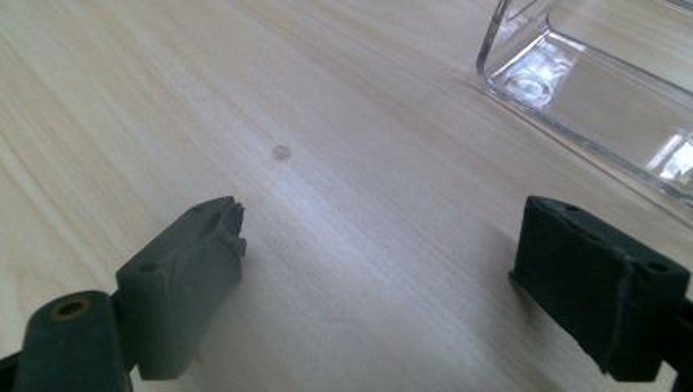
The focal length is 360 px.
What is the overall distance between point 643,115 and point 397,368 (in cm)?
12.5

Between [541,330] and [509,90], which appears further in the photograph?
[509,90]

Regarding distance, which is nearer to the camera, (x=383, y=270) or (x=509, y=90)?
(x=383, y=270)

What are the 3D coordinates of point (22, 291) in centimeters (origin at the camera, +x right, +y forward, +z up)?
(-9.2, 10.0, -2.7)

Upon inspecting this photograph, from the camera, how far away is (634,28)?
0.151 meters

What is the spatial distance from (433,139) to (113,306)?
0.102m

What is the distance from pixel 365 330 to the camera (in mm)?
94

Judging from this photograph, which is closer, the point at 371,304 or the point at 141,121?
the point at 371,304

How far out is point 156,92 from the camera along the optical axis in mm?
137

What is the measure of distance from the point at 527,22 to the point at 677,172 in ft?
0.272

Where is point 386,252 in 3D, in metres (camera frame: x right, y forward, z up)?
(0.012, 0.104, -0.017)

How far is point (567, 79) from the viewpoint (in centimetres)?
13.6

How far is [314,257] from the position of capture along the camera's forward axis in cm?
10.4

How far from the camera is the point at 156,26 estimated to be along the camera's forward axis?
15.7 cm

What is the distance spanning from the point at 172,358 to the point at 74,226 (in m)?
0.074

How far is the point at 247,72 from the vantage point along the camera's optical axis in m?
0.141

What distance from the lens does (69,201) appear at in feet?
0.375

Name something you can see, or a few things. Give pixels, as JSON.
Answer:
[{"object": "clear organiser", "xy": [589, 74]}]
